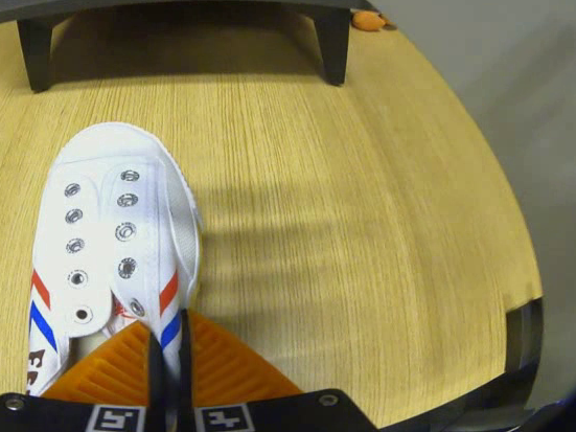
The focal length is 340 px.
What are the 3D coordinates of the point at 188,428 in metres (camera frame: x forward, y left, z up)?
(0.066, 0.018, -0.060)

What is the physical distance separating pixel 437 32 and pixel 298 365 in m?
0.250

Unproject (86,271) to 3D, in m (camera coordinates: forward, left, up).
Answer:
(0.121, 0.080, -0.029)

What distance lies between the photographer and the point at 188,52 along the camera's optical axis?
0.323 m

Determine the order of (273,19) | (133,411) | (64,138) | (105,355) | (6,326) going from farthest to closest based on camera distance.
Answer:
(273,19), (64,138), (6,326), (105,355), (133,411)

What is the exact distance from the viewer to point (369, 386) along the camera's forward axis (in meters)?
0.212

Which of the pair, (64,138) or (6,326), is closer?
(6,326)

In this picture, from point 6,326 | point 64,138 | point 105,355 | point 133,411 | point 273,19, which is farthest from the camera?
point 273,19

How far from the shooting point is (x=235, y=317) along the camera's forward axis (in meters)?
0.212

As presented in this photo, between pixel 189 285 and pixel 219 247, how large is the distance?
0.093 meters

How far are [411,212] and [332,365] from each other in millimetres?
154

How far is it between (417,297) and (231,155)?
0.200 metres

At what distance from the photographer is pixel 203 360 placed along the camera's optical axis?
10.5 centimetres

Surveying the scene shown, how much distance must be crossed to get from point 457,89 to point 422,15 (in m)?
0.063

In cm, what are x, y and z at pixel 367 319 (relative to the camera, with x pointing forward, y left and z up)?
(23.3, -6.1, -8.4)

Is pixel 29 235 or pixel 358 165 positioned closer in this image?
pixel 29 235

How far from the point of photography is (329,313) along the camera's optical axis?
9.00 inches

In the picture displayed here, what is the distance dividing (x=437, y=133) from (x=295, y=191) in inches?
7.96

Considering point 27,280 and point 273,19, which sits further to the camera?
point 273,19

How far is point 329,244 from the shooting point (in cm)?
25.3

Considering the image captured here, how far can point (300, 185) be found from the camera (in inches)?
10.71

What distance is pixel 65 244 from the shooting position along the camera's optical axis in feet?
0.405

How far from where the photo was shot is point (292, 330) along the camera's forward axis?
0.713ft
